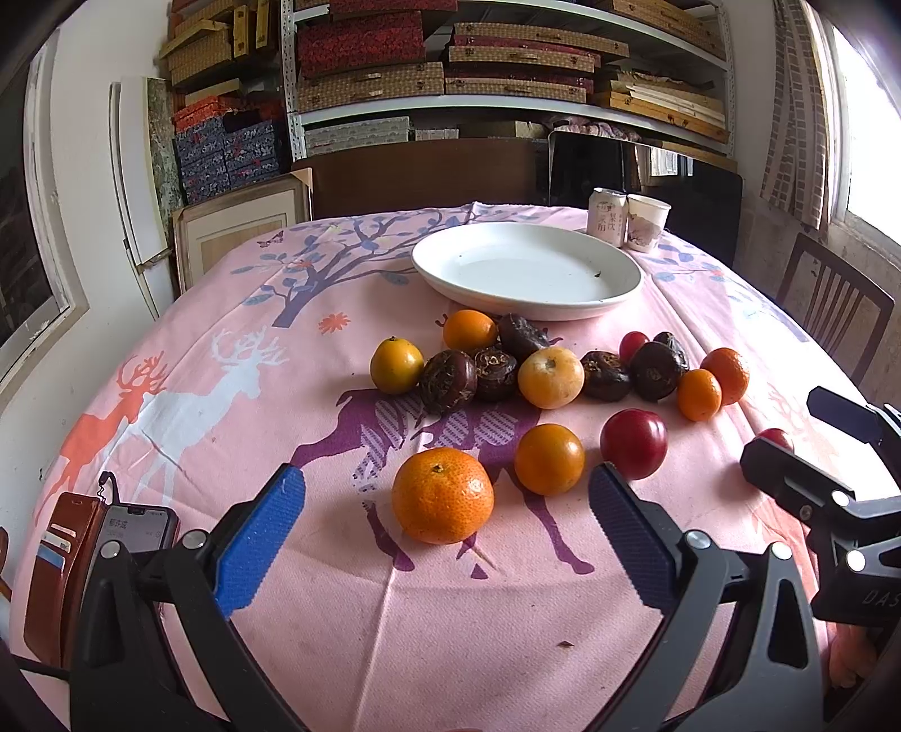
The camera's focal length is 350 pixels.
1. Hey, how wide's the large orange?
46 mm
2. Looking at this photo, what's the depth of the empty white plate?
388 mm
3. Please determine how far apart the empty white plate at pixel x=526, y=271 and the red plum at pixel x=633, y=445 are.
278 mm
